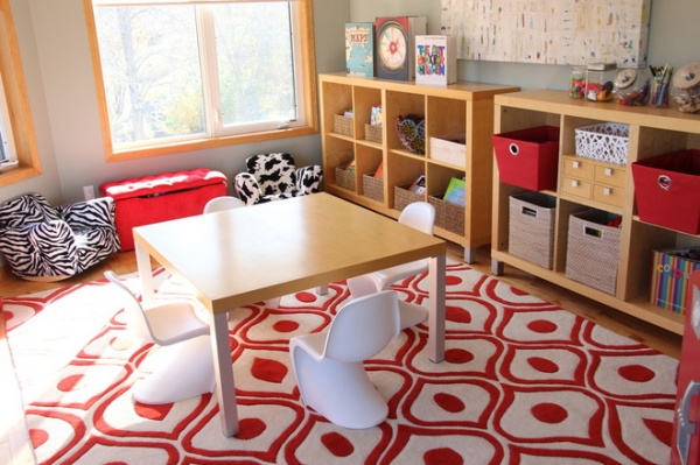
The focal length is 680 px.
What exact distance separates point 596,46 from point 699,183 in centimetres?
112

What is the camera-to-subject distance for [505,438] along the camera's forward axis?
8.05 feet

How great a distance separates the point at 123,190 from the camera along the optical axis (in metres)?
4.57

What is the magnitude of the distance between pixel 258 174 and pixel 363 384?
2934 mm

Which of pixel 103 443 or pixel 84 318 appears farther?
pixel 84 318

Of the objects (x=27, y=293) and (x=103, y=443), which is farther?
(x=27, y=293)

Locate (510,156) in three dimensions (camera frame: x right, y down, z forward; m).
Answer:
(0.85, -0.40, 3.57)

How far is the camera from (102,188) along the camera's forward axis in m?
4.73

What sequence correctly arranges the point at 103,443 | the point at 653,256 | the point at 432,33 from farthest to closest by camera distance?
1. the point at 432,33
2. the point at 653,256
3. the point at 103,443

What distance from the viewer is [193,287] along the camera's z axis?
247cm

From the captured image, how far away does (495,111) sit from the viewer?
144 inches

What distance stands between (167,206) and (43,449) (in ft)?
7.77

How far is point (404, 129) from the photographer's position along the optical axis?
177 inches

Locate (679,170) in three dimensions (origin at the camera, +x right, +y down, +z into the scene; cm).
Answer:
(149, -28, 307)

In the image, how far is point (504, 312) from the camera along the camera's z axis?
3457 millimetres

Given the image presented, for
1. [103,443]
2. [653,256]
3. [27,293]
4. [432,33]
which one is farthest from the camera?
[432,33]

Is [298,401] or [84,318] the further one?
[84,318]

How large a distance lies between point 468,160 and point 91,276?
241 cm

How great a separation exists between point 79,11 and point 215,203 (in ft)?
6.40

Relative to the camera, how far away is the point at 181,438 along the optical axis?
99.8 inches

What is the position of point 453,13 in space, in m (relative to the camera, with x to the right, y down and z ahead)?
(0.67, -1.42, 4.39)

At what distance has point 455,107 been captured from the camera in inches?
172

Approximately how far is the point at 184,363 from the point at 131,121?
105 inches
